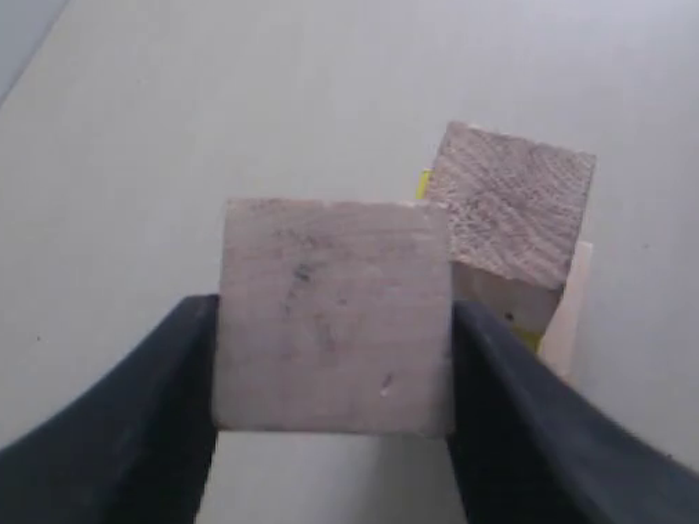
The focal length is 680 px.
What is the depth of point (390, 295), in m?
0.112
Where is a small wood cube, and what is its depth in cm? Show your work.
Position in the image: (337, 295)
Edges: (219, 315), (451, 319)
Apparent size = √((451 - 219)² + (319 - 315)²) = 232 px
Real size ≈ 3.8 cm
Depth = focal length · real size / apparent size = 680 · 3.8 / 232 = 11.1 cm
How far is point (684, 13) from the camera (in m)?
0.472
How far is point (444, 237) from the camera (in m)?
0.116
